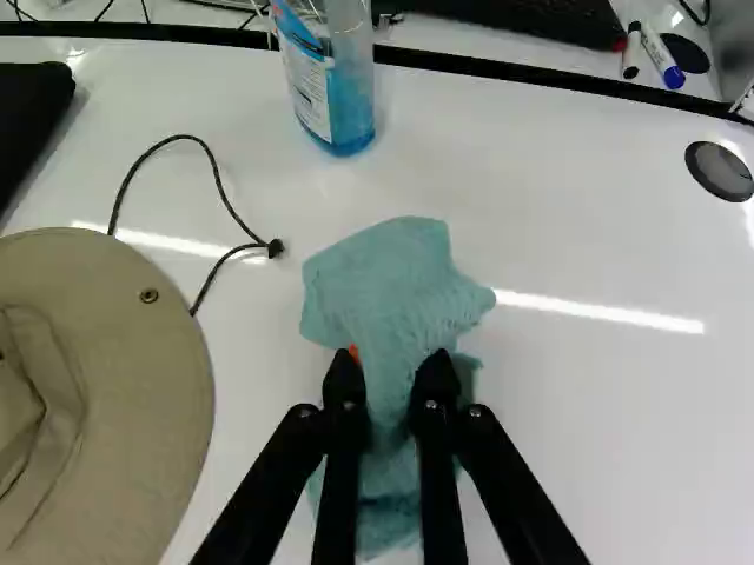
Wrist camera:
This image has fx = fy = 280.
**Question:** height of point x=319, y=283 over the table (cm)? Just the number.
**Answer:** 8.2

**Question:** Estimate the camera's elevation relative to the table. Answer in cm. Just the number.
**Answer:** 23.3

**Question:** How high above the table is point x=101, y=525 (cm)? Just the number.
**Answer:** 1.6

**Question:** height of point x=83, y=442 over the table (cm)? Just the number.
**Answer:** 1.9

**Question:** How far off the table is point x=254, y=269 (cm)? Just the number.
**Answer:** 0.0

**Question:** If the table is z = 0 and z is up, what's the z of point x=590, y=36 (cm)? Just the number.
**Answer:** 1.8

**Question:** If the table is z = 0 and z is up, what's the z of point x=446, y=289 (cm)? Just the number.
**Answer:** 9.5

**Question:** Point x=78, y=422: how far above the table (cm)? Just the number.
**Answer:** 2.3

